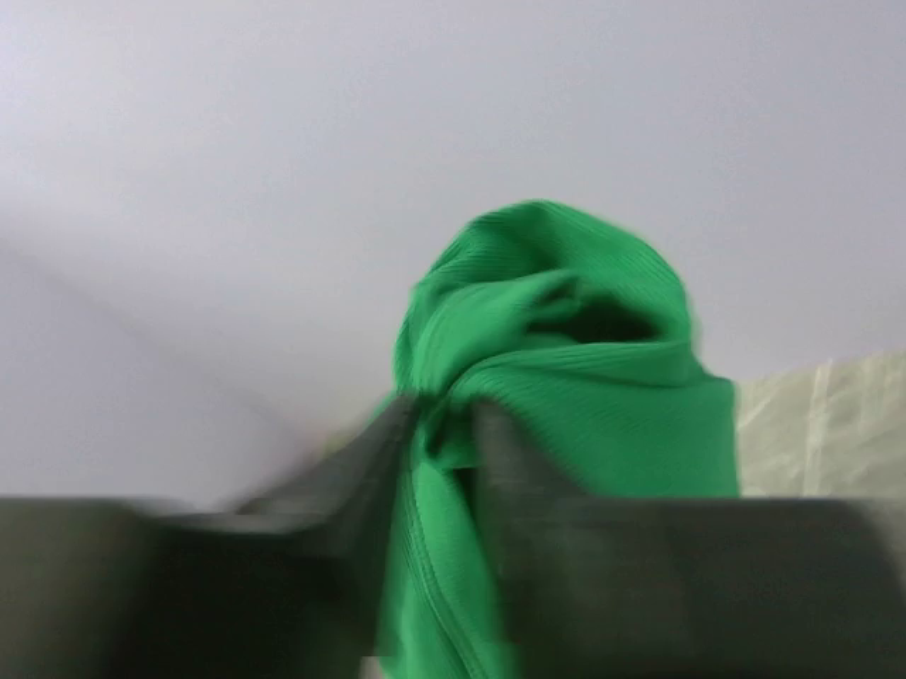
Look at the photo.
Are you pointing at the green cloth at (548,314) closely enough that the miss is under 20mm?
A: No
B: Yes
A
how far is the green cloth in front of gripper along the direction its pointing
17mm
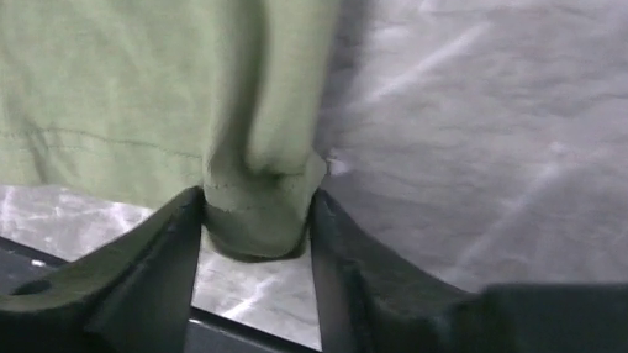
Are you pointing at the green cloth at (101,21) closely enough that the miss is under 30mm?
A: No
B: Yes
A
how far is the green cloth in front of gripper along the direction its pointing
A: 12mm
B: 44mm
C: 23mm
B
